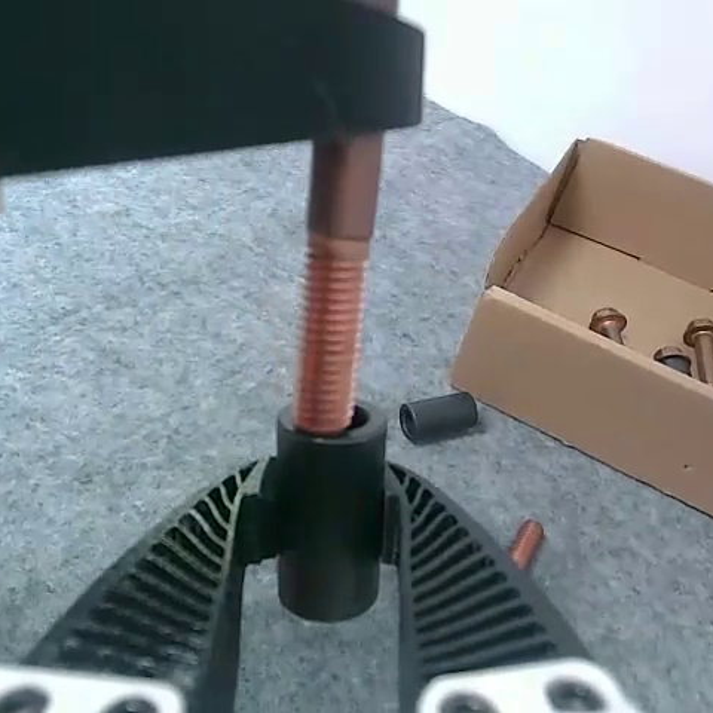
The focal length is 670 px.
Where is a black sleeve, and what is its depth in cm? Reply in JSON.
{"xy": [330, 522], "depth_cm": 11.1}
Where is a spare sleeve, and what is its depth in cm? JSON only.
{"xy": [438, 416], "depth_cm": 31.9}
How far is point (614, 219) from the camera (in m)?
0.445
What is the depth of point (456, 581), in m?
0.095
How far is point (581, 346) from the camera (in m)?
0.297
